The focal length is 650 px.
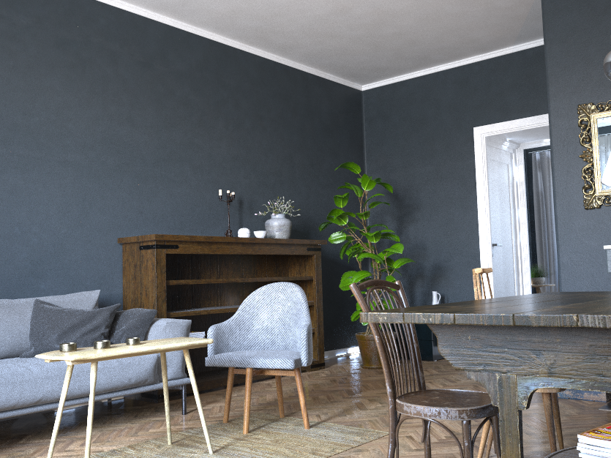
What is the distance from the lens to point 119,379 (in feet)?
12.1

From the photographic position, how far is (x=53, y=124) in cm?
452

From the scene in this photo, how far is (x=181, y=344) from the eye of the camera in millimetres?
3057

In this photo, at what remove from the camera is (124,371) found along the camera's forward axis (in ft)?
12.2

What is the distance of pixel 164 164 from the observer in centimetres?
522

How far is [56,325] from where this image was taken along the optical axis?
3815 mm

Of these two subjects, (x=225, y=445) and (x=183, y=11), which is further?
(x=183, y=11)

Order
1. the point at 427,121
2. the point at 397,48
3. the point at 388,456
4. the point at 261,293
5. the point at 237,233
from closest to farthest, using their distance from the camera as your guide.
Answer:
the point at 388,456 < the point at 261,293 < the point at 237,233 < the point at 397,48 < the point at 427,121

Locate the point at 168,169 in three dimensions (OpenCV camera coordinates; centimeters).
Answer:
(-110, -48, 525)

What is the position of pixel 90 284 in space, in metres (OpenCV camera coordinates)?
(-1.53, 0.40, 4.65)

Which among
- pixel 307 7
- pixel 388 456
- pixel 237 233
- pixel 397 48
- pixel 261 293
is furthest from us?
pixel 397 48

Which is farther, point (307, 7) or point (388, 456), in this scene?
point (307, 7)

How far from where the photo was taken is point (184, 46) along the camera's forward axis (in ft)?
17.9

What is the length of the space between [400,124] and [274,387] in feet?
11.1

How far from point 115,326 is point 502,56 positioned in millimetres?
4498

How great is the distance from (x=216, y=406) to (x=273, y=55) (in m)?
3.48

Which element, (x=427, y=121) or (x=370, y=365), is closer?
(x=370, y=365)

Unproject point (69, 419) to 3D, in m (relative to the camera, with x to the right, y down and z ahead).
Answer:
(-1.47, 1.19, 4.07)

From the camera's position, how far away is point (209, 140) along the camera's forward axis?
221 inches

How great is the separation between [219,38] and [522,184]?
3.64 meters

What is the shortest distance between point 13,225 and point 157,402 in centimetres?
153

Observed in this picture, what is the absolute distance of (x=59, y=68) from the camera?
15.1ft

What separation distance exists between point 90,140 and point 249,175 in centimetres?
162
